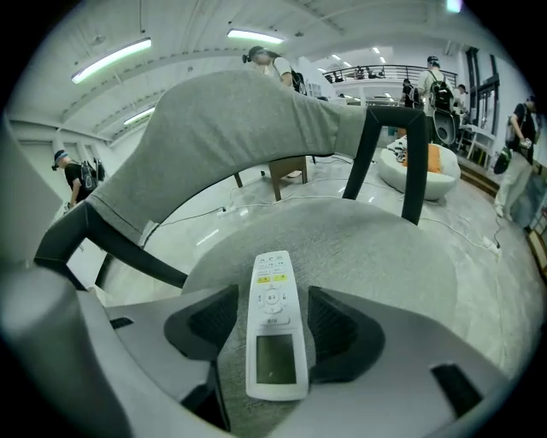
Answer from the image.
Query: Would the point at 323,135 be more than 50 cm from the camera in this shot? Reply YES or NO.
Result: NO
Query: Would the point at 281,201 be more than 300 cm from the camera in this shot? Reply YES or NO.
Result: NO
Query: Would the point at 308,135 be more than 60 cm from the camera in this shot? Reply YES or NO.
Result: NO
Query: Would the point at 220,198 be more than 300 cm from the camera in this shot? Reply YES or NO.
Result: NO
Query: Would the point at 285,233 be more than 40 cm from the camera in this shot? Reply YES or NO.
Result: NO
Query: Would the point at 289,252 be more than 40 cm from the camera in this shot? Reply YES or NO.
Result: NO
